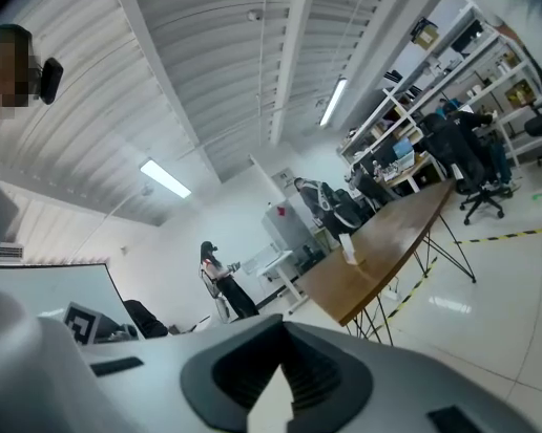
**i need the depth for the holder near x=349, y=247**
63 centimeters

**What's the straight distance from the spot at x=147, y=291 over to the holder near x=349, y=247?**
411 centimeters

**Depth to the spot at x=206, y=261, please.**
221 centimeters

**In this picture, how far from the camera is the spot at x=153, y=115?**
145 centimeters

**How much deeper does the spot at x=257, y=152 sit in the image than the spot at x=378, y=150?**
107 centimeters

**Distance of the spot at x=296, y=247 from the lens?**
265 centimeters

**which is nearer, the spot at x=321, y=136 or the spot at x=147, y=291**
The spot at x=147, y=291

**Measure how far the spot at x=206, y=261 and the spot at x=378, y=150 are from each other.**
345 centimeters

